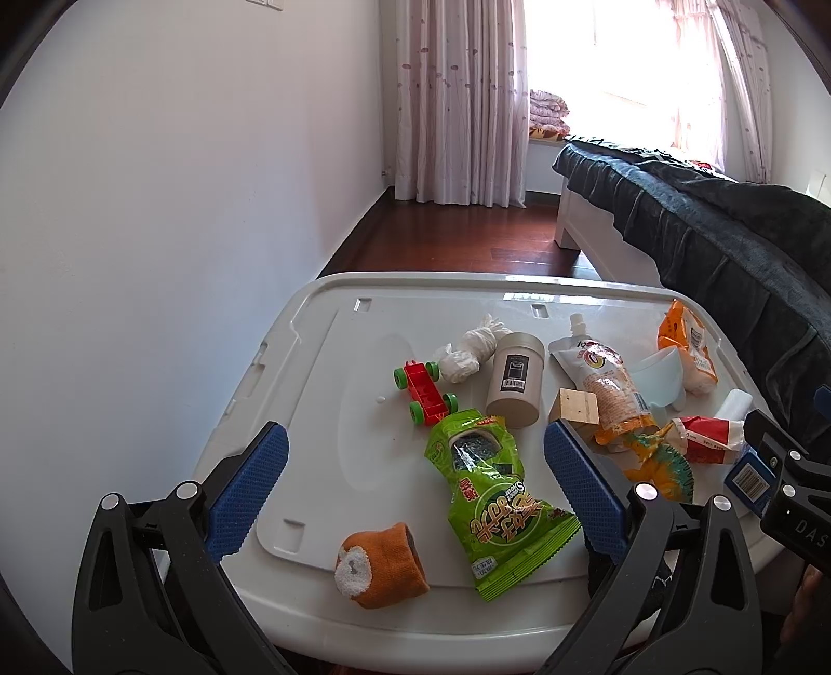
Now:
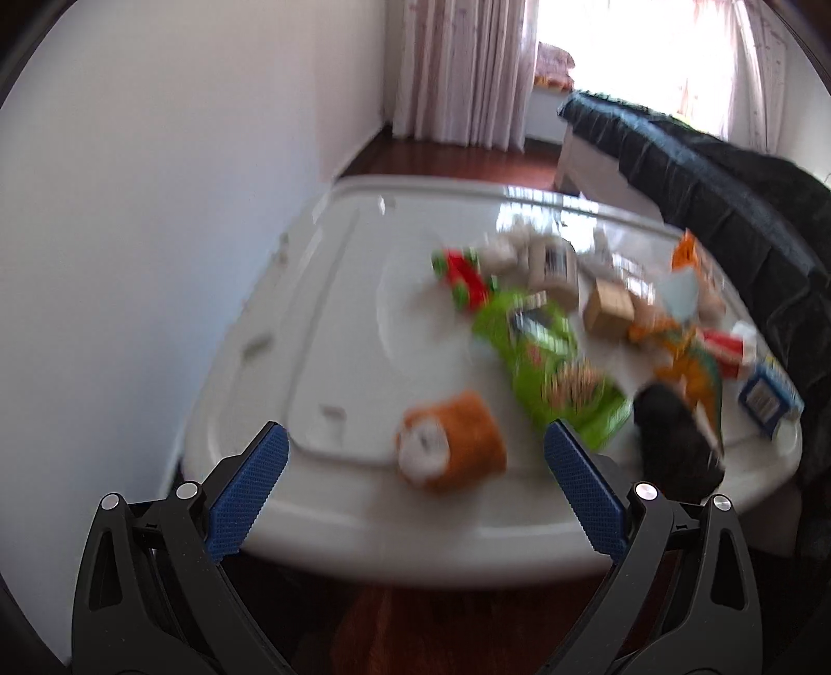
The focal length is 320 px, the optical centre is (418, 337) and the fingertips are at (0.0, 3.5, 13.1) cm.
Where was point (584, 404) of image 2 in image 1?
[515, 534]
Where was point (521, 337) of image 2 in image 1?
[461, 466]
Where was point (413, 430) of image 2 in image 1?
[347, 554]
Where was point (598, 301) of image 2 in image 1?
[559, 411]
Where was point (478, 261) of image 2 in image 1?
[440, 371]
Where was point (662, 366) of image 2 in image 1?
[630, 468]
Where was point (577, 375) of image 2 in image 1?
[510, 508]
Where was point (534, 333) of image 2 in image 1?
[475, 462]
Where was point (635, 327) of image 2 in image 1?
[602, 431]
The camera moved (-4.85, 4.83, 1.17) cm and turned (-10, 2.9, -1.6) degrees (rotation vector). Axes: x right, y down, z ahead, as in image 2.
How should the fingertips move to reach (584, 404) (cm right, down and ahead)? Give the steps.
In image 1: (515, 534)
Lens distortion: large, but it has little effect on this depth
With the camera's turn undone = (515, 534) rotated by (10, -2.9, 1.6) degrees = (486, 464)
Shift in x = 486 - 584 = -98 px
Pixels from centre = 486 - 418 = 68 px
Depth = (focal length × move right - pixels from centre × move ahead) / shift = (320 × (-4.85) - 68 × 1.17) / (-98) = (-1552 - 79.56) / (-98) = -1631.56 / (-98) = 16.6 cm
Right of the camera ≈ 9.7 cm
Down from the camera ≈ 3.9 cm
Offset = (right, down, depth) - fingertips = (9.7, 3.9, 16.6) - (0.0, 3.5, 13.1) = (9.7, 0.4, 3.5) cm
Is that point where the fingertips would close? no
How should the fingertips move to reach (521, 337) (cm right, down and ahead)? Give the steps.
In image 1: (461, 466)
Lens distortion: small
With the camera's turn undone = (461, 466) rotated by (10, -2.9, 1.6) degrees = (440, 405)
Shift in x = 440 - 521 = -81 px
Pixels from centre = 440 - 418 = 22 px
Depth = (focal length × move right - pixels from centre × move ahead) / shift = (320 × (-4.85) - 22 × 1.17) / (-81) = (-1552 - 25.74) / (-81) = -1577.74 / (-81) = 19.5 cm
Right of the camera ≈ 6.5 cm
Down from the camera ≈ 0.0 cm
Offset = (right, down, depth) - fingertips = (6.5, 0.0, 19.5) - (0.0, 3.5, 13.1) = (6.5, -3.5, 6.4) cm
Is that point where the fingertips would close? no
